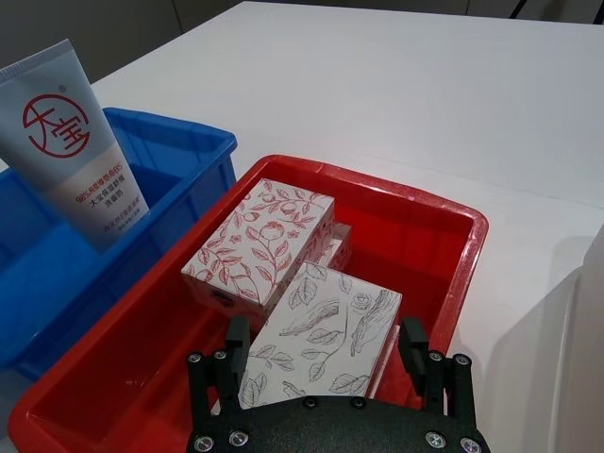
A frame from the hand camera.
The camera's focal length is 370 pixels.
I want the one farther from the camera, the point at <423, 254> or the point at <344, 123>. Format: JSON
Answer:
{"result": "point at <344, 123>"}
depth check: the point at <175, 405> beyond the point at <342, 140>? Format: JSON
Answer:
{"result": false}
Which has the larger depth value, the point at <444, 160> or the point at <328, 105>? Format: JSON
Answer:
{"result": "point at <328, 105>"}
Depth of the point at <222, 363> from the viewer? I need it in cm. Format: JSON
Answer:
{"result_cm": 14.8}
